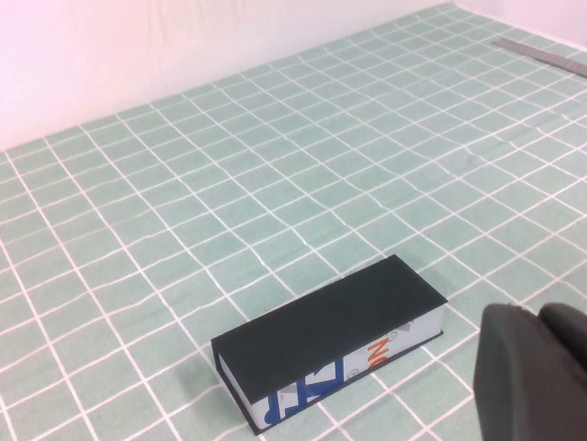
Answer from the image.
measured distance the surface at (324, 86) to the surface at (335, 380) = 19.7 inches
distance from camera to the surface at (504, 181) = 24.6 inches
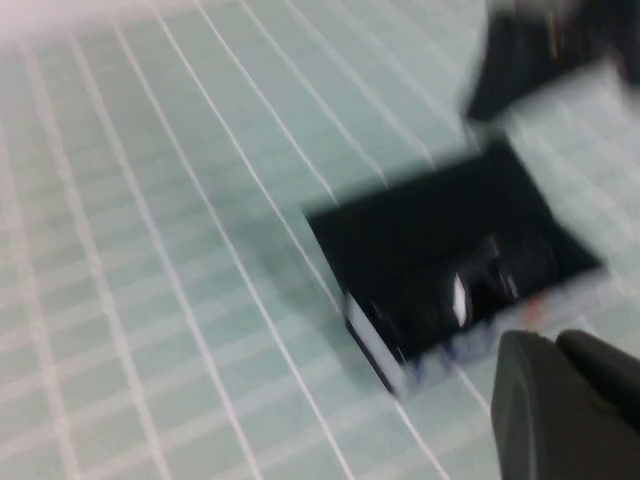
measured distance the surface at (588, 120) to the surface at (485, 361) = 10.7 inches
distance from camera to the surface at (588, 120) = 21.0 inches
